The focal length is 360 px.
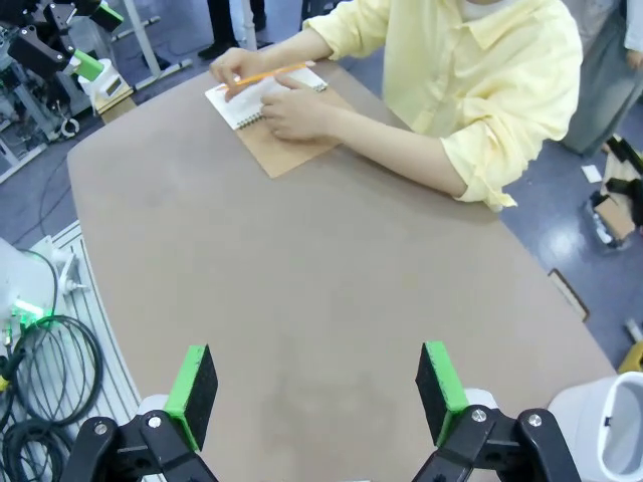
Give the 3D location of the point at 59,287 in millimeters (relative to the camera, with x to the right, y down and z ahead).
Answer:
(-544, 77, 619)

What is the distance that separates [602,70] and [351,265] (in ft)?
5.644

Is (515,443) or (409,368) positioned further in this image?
(409,368)

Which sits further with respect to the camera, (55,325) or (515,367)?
(55,325)

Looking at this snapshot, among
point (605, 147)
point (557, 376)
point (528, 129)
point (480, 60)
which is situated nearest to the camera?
point (557, 376)

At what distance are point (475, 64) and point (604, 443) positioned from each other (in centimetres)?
57.2

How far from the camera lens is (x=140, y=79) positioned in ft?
7.055

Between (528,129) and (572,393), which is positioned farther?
(528,129)

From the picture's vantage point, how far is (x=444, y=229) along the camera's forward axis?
0.532 m

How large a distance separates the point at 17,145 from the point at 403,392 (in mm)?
2743

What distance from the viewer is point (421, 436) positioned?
1.326ft

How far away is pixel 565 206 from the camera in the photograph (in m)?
1.588

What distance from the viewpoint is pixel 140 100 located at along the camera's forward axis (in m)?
2.023

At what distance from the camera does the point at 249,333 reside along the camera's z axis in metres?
0.466

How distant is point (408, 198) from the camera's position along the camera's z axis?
555mm

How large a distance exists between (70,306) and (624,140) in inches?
112.90

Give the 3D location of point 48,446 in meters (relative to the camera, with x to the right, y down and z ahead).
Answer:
(-0.518, 0.372, 0.476)

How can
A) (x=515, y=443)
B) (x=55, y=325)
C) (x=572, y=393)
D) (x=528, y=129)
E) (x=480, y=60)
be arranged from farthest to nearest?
(x=55, y=325) > (x=480, y=60) > (x=528, y=129) > (x=572, y=393) > (x=515, y=443)

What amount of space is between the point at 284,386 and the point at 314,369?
4.4 centimetres

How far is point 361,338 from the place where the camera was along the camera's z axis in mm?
462

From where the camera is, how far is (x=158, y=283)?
49.7 centimetres

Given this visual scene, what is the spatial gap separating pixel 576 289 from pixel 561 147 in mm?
904

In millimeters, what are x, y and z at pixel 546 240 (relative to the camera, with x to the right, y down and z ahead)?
(1067, -48, 1509)
